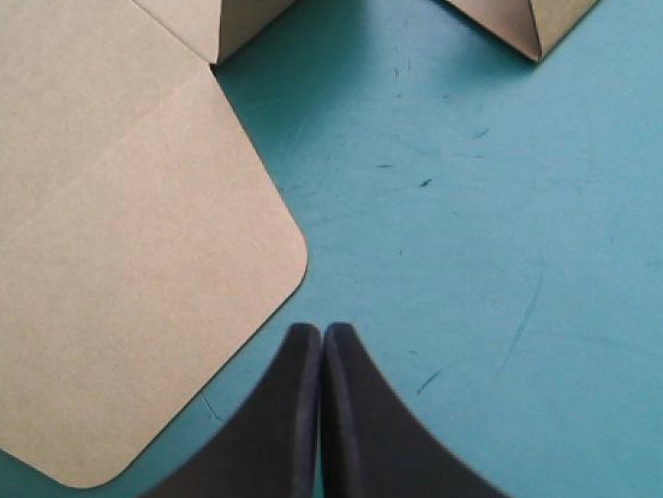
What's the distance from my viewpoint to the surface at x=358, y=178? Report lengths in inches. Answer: 9.7 inches
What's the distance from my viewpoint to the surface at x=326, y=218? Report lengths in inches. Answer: 9.5 inches
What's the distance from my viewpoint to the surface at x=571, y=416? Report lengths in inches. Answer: 8.6 inches
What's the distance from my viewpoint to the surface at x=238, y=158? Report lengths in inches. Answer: 9.8 inches
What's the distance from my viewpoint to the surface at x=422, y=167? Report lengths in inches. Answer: 9.7 inches
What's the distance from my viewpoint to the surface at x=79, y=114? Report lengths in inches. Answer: 10.0 inches
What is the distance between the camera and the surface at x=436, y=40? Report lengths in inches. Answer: 10.4 inches
